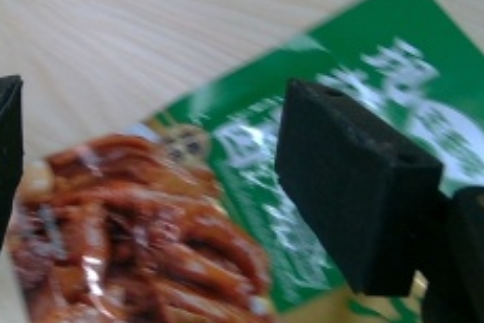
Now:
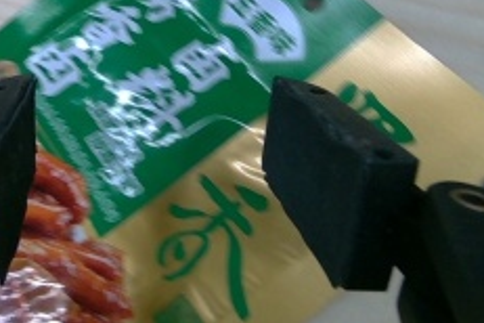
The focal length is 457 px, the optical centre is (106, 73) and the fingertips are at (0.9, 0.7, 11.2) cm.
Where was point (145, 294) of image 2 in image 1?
out of view
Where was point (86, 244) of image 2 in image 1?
[265, 317]
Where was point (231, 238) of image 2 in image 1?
out of view
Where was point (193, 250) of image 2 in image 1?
out of view
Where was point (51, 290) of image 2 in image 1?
out of view
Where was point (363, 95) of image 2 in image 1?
out of view
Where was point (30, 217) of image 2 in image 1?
[209, 278]
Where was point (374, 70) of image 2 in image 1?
out of view
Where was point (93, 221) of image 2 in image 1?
[273, 297]
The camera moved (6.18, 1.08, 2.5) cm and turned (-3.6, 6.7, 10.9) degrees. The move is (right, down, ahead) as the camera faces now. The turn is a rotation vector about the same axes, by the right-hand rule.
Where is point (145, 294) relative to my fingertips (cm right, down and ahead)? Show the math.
Same point in image 1: out of view, so can't triangulate
Depth ≈ 15.4 cm
Right of the camera = (x - centre x) * depth / focal length = (145 - 106) * 15.4 / 457 = 1.3 cm
Down from the camera = (y - centre y) * depth / focal length = (294 - 73) * 15.4 / 457 = 7.4 cm
Offset = (right, down, depth) - fingertips = (1.3, 7.4, 15.4) - (0.9, 0.7, 11.2) = (0.4, 6.7, 4.2) cm
Between the fingers? no
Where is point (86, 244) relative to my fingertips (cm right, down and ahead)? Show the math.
Same point in image 1: (265, 317)
Lens distortion: small
Corrected for the turn = (265, 317) rotated by (3.6, -6.7, -10.9) degrees = (241, 246)
Disparity in x = 241 - 86 = 155 px
Pixels from centre = 241 - 106 = 135 px
Depth = (focal length * move right - pixels from centre * move ahead) / disparity = (457 * 6.18 - 135 * 2.5) / 155 = (2824.26 - 337.5) / 155 = 2486.76 / 155 = 16.0 cm
Right of the camera = (x - centre x) * depth / focal length = (86 - 106) * 16.0 / 457 = -0.7 cm
Down from the camera = (y - centre y) * depth / focal length = (244 - 73) * 16.0 / 457 = 6.0 cm
Offset = (right, down, depth) - fingertips = (-0.7, 6.0, 16.0) - (0.9, 0.7, 11.2) = (-1.6, 5.3, 4.8) cm
Between the fingers? no
